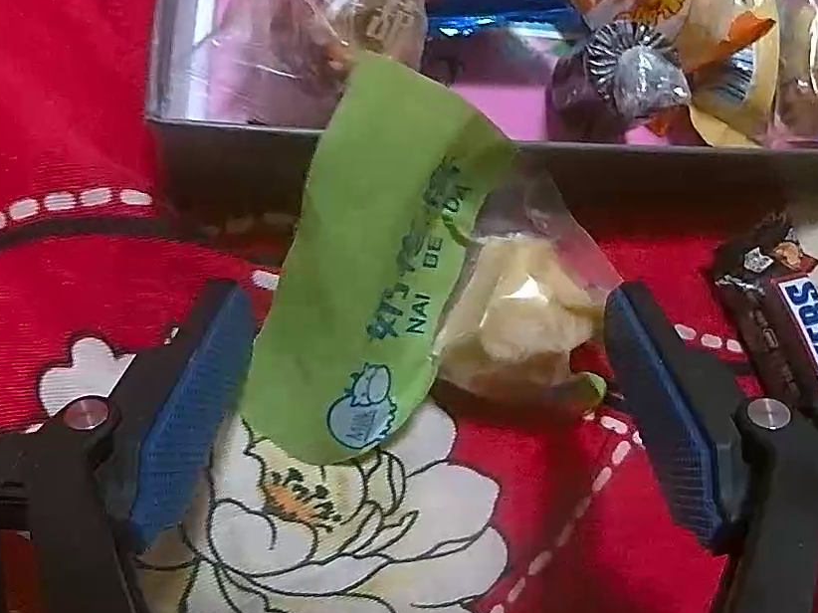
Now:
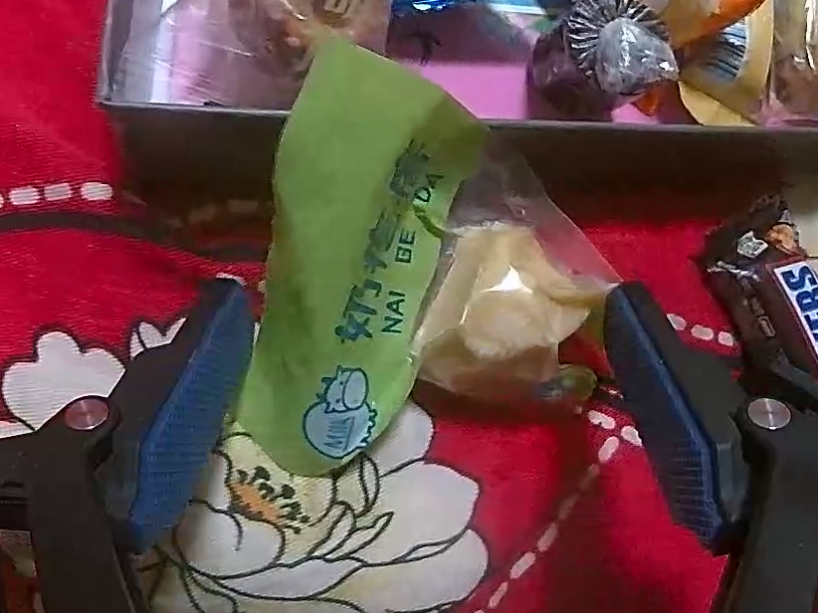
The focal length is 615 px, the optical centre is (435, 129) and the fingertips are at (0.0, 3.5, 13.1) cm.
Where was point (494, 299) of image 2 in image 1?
[511, 306]
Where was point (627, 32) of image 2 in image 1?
[644, 59]
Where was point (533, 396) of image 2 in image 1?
[546, 399]
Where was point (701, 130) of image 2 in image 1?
[708, 151]
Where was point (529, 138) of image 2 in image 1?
[550, 157]
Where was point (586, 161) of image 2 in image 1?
[599, 179]
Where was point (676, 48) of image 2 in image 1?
[687, 73]
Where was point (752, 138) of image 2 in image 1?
[757, 159]
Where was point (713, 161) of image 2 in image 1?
[718, 181]
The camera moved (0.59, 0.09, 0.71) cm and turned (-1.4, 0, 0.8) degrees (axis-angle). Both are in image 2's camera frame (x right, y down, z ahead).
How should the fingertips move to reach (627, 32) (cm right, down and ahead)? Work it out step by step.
Same point in image 1: (644, 59)
Lens distortion: small
Without the rotation = (644, 59) rotated by (1.4, 0, -0.8) degrees = (644, 41)
Parallax in x = 644 - 627 = 17 px
Pixels from centre = 644 - 435 = 209 px
Depth = (focal length * move right - pixels from centre * move ahead) / parallax = (615 * 0.59 - 209 * 0.71) / 17 = (362.85 - 148.39) / 17 = 214.46 / 17 = 12.6 cm
Right of the camera ≈ 4.1 cm
Down from the camera ≈ -2.1 cm
Offset = (right, down, depth) - fingertips = (4.1, -2.1, 12.6) - (0.0, 3.5, 13.1) = (4.1, -5.6, -0.5) cm
If I closed now, would that point be between the fingertips? no
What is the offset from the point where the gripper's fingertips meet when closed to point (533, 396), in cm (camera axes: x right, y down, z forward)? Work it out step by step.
Same point in image 1: (546, 399)
Lens distortion: too large to triangulate
Estimated depth ≈ 11.5 cm
Right of the camera ≈ 2.0 cm
Down from the camera ≈ 5.4 cm
Offset = (right, down, depth) - fingertips = (2.0, 5.4, 11.5) - (0.0, 3.5, 13.1) = (2.0, 1.9, -1.6) cm
If I closed now, would that point be between the fingertips? maybe
